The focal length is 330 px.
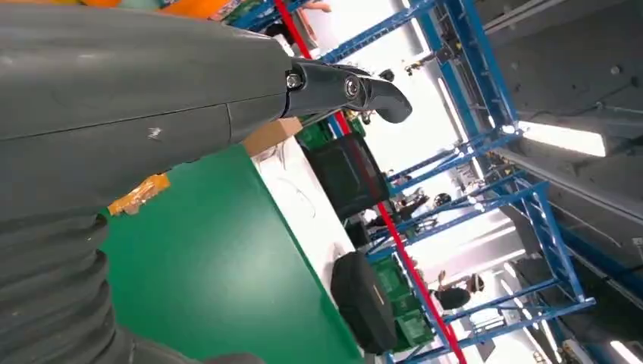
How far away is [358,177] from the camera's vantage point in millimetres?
1717

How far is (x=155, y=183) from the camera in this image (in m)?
0.448

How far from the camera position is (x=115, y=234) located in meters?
0.368

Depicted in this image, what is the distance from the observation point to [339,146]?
68.41 inches

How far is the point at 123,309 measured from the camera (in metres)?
0.335
